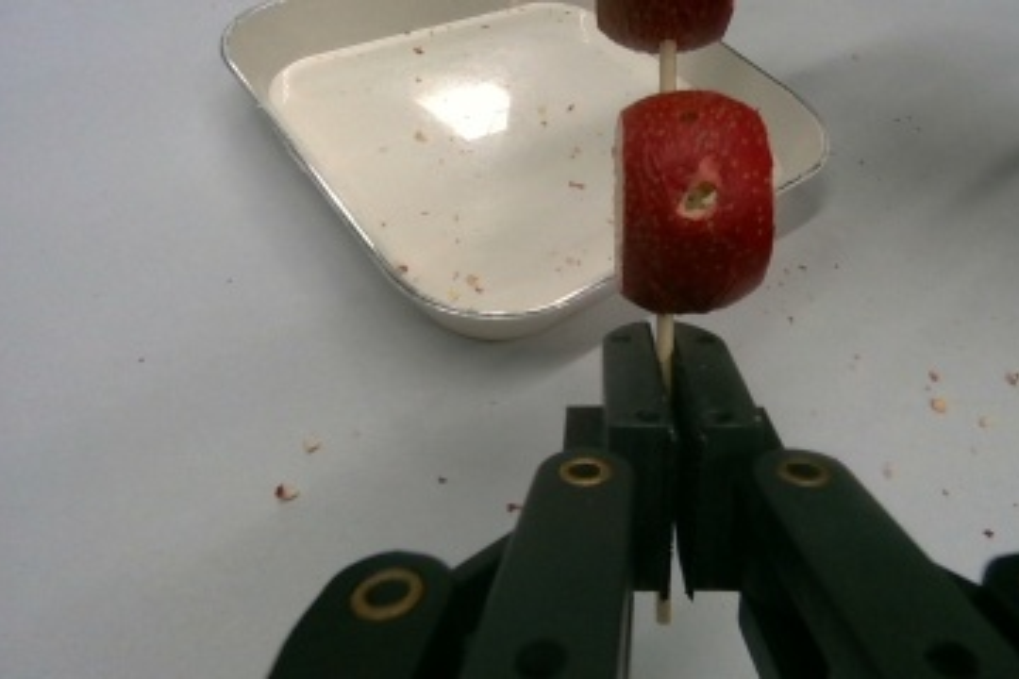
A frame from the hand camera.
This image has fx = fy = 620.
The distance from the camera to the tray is 202 millimetres.
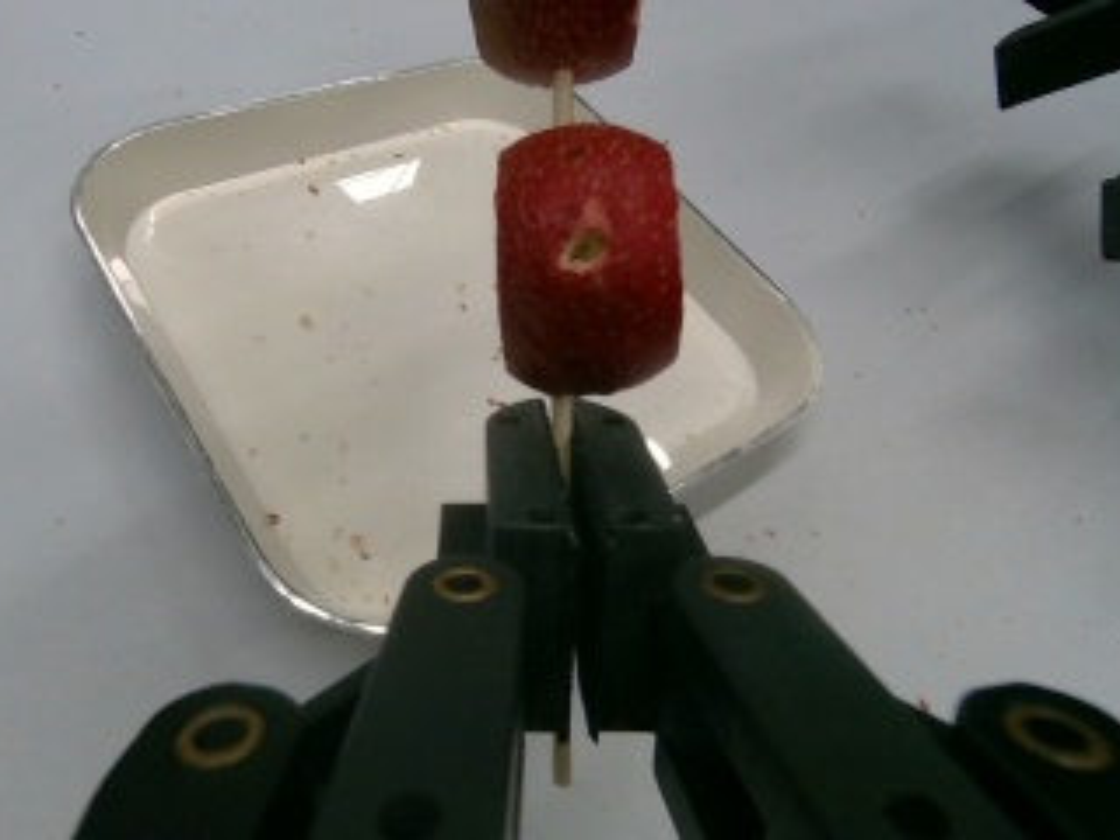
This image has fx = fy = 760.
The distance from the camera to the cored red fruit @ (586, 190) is 75 millimetres.
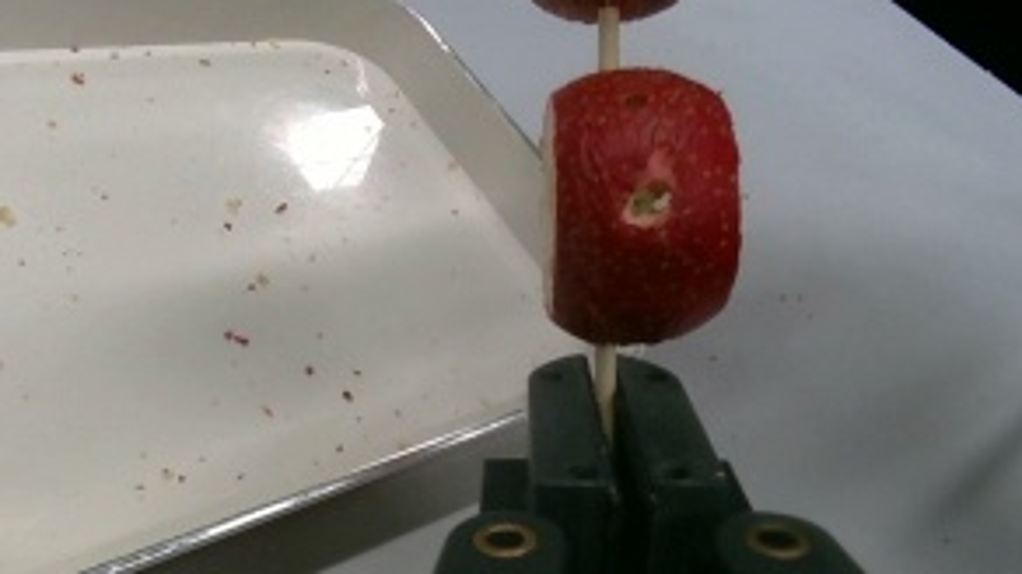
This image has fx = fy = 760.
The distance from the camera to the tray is 162 millimetres.
